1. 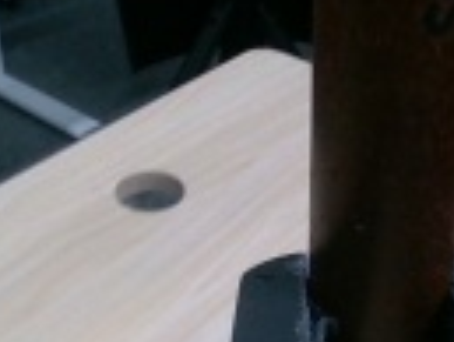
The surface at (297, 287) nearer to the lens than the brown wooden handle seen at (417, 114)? No.
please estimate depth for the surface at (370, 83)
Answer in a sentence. The surface at (370, 83) sits 7.5 cm from the camera.
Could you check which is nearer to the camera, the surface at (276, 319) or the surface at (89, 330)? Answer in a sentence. For the surface at (276, 319) versus the surface at (89, 330), closer to the camera is the surface at (276, 319).
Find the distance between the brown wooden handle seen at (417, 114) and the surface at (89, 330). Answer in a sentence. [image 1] As the crow flies, the brown wooden handle seen at (417, 114) to the surface at (89, 330) is 40.7 cm.
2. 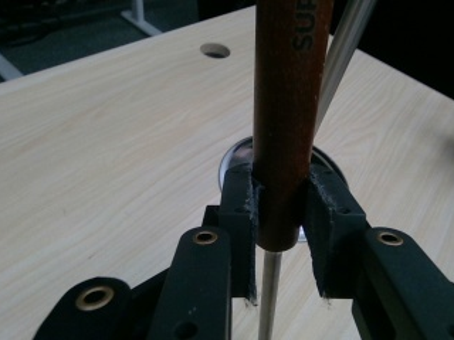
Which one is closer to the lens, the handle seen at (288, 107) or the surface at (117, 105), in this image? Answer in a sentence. Looking at the handle seen at (288, 107) and the surface at (117, 105), the camera sits closer to the handle seen at (288, 107).
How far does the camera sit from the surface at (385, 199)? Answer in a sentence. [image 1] The image puts the surface at (385, 199) at a depth of 8.1 cm.
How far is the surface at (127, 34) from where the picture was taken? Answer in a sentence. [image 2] The distance between the lens and the surface at (127, 34) is 187.8 cm.
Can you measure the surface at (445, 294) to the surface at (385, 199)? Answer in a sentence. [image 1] Taking depth into account, the surface at (445, 294) and the surface at (385, 199) are 1.9 cm apart.
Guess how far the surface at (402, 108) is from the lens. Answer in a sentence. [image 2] The image puts the surface at (402, 108) at a depth of 47.4 cm.
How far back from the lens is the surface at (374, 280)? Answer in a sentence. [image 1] The z-distance from the camera to the surface at (374, 280) is 8.7 cm.
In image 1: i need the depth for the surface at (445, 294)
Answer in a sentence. The surface at (445, 294) is at a depth of 9.2 cm.
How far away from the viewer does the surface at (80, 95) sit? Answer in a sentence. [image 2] The surface at (80, 95) appears at a camera distance of 39.6 cm.
